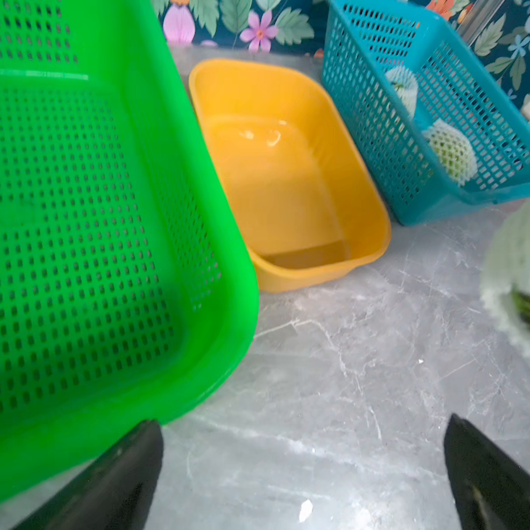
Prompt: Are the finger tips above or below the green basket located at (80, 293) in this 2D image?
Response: Below

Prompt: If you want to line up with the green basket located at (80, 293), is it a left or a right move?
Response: Left

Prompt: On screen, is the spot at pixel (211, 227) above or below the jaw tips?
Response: Above

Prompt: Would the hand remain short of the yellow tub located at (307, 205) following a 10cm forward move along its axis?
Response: Yes

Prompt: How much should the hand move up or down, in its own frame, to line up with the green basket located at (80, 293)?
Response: 34mm down

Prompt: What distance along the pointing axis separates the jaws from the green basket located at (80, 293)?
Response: 135mm

